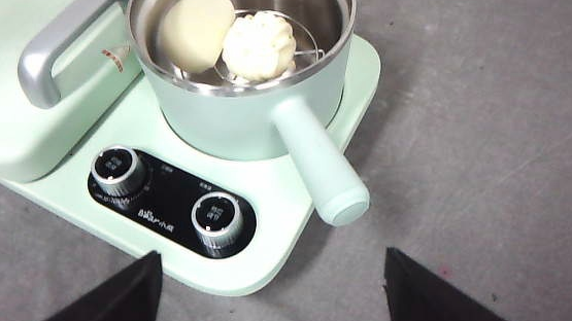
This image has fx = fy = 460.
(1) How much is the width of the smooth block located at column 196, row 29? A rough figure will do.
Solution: Roughly 6 cm
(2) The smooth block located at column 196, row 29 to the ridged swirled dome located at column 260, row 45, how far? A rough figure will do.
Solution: Roughly 5 cm
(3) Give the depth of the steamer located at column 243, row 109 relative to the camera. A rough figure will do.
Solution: Roughly 30 cm
